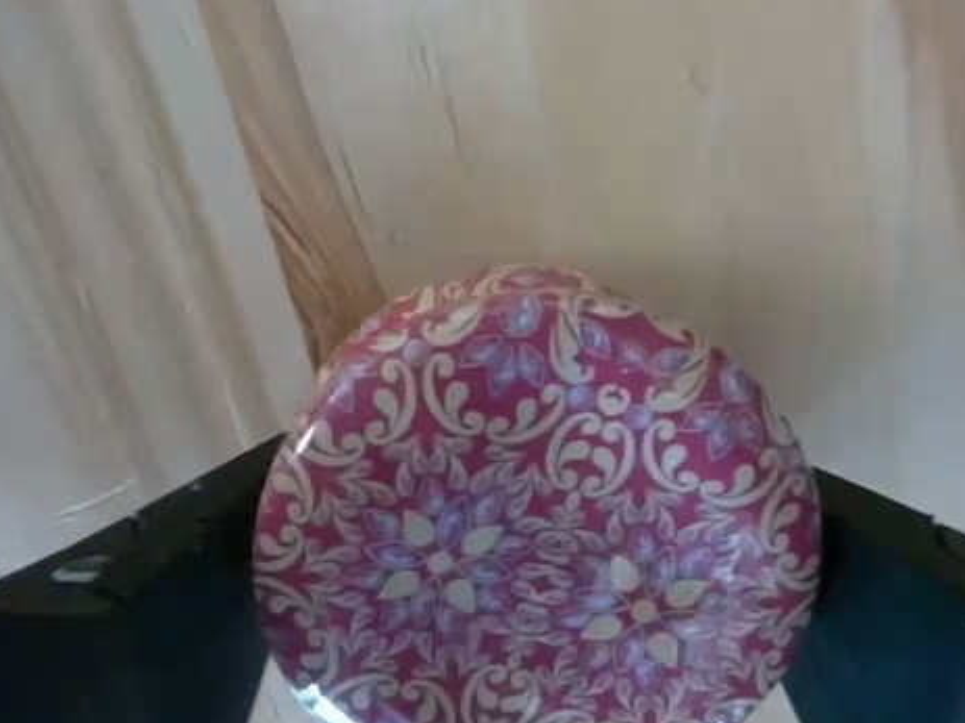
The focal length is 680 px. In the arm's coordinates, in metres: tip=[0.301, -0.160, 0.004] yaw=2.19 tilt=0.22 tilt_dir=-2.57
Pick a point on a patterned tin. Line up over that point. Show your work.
Patterned tin: at (538, 509)
Where the gripper would land: (510, 478)
Gap right in the image ≈ -0.001 m
Gap up in the image ≈ 0.008 m (as if seen from straight overhead; perspective puts the point's pixel below the landing spot)
Image right, in the arm's axes = (cos(yaw), sin(yaw)) = (cos(2.19), sin(2.19)) = (-0.580, 0.814)
Image up, in the arm's axes = (-sin(yaw), cos(yaw)) = (-0.814, -0.580)
Move = gap right × image right + gap up × image up = -0.001 × (-0.580, 0.814) + 0.008 × (-0.814, -0.580) = (-0.006, -0.005) m
Target = tip + move = (0.301, -0.160) + (-0.006, -0.005) = (0.295, -0.165) m
Length of the move = √((-0.006)² + (-0.005)²) = 0.008 m
Lined up before the move (within 0.02 m)? 0.008 < 0.02, so yes
